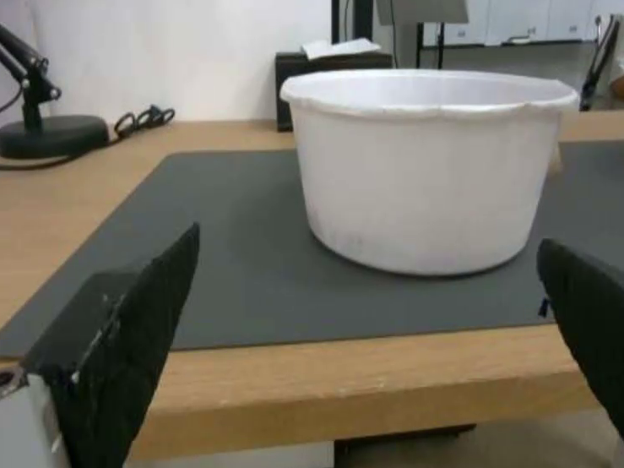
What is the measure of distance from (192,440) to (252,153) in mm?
421

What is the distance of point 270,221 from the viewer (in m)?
0.399

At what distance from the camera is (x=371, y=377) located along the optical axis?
9.00 inches

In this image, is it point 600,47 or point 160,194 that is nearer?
point 160,194

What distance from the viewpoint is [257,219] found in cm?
40.4

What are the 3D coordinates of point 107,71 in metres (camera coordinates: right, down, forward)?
(-0.390, -0.234, 0.813)

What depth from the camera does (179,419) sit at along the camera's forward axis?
8.58 inches

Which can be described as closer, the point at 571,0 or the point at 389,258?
the point at 389,258

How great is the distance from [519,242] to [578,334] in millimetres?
237

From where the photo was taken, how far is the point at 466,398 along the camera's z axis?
0.224m

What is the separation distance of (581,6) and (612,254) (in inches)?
130.00

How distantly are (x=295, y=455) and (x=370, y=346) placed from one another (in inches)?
38.09

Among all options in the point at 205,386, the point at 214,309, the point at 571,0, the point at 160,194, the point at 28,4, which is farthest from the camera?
the point at 571,0

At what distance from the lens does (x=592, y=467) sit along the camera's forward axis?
1.148 metres

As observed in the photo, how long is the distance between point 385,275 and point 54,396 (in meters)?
0.252

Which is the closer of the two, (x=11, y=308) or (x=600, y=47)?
(x=11, y=308)

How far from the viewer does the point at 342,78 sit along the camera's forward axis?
1.417 feet

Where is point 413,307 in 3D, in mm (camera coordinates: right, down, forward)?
(70, 38, 274)

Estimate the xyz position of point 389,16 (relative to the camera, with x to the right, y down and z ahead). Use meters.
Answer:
(0.389, -0.804, 2.020)

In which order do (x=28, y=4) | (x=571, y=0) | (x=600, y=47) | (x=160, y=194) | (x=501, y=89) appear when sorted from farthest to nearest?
(x=571, y=0) → (x=600, y=47) → (x=28, y=4) → (x=160, y=194) → (x=501, y=89)

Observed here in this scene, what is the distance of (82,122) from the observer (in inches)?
26.44

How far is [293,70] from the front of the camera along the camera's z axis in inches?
27.63

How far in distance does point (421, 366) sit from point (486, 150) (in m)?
0.114
